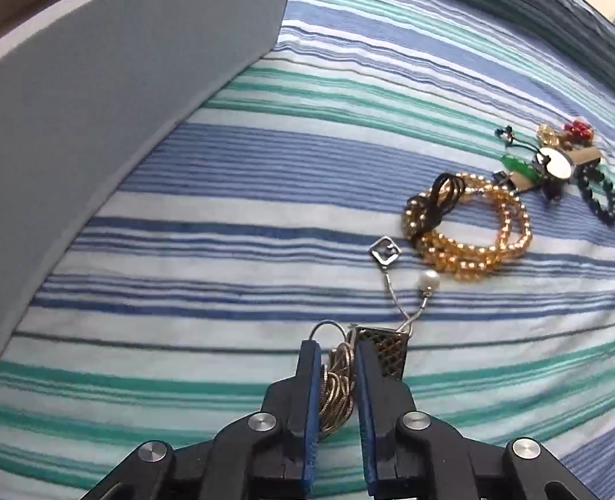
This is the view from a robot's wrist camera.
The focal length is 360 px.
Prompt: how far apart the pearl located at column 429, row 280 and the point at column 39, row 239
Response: 181 mm

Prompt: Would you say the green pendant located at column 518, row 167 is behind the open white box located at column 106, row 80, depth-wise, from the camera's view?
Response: yes

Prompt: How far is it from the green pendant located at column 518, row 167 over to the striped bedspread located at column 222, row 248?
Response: 222 mm

